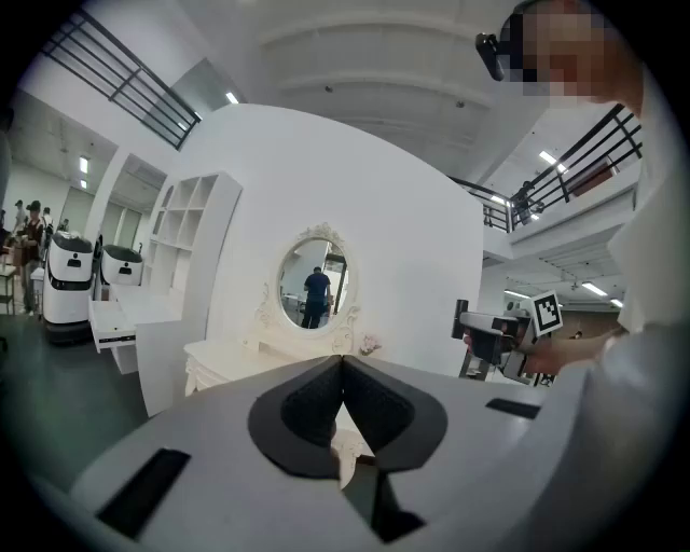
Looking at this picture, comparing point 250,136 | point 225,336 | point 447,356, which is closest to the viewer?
point 447,356

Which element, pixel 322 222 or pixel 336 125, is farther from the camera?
pixel 336 125

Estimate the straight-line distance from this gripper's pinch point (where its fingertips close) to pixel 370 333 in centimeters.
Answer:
85.2

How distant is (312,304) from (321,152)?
1158 mm

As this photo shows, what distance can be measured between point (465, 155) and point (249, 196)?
215.42 inches

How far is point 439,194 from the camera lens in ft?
3.107

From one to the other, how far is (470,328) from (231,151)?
89.75 inches

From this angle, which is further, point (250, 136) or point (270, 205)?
point (250, 136)

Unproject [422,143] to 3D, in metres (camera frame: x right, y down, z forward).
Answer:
(2.207, -3.694, 3.526)

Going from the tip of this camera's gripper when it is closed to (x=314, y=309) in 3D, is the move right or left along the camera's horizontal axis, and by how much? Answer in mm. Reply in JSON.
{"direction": "left", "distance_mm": 185}

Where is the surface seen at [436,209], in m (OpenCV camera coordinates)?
(0.610, -0.437, 0.937)

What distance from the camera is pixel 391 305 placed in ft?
2.970

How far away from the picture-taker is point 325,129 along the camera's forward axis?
3.717ft

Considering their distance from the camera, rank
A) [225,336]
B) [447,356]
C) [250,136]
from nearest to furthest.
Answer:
[447,356]
[225,336]
[250,136]

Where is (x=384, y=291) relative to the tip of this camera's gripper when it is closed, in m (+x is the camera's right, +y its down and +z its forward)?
(0.232, 0.035, 0.810)

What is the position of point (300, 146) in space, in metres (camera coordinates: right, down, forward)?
(-0.358, -1.103, 1.138)

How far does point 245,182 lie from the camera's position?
1.180 meters

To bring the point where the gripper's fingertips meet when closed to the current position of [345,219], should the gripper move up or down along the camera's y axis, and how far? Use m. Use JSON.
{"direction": "up", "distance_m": 0.415}

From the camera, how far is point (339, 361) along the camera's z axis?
0.327 ft

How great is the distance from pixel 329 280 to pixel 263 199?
822 millimetres

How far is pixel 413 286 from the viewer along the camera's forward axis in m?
0.902

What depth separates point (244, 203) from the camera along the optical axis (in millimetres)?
1151

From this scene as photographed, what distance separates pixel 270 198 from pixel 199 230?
1.866ft

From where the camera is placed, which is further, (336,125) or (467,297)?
(336,125)

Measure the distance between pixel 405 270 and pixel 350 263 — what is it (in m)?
0.326

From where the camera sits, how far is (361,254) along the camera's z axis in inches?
37.77

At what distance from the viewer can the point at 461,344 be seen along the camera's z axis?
0.830m
